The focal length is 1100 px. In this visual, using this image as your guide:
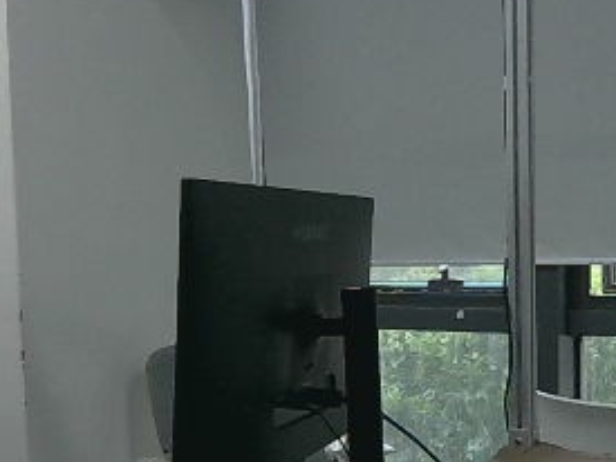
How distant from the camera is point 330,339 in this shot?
61.20 inches

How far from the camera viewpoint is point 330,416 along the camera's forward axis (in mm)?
1549

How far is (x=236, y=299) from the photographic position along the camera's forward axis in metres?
1.286

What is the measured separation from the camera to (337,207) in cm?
158.8

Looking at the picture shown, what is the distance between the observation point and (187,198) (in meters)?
1.191

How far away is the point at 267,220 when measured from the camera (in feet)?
4.474

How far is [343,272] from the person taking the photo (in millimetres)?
1618
